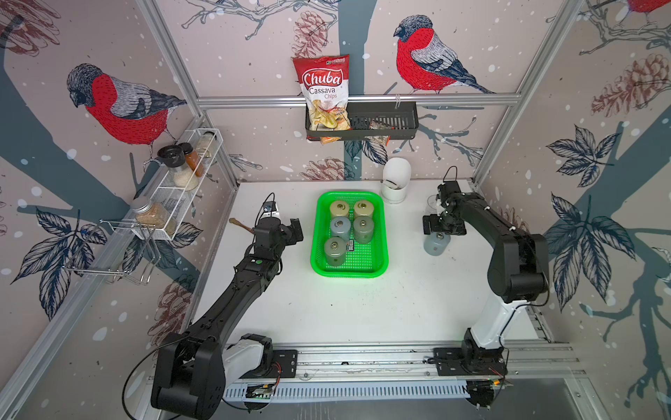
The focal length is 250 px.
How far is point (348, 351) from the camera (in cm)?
77.6
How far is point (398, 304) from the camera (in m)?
0.864
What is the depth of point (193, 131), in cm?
89.7
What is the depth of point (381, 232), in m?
0.932
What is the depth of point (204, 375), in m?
0.393
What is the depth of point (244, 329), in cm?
83.1
